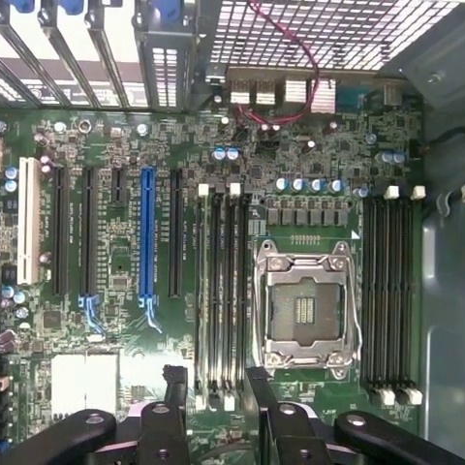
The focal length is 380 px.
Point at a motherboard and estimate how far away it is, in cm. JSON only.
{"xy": [208, 242], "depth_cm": 27.8}
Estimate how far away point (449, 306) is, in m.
0.26
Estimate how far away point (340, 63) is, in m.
0.24
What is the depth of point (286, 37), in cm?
20.9
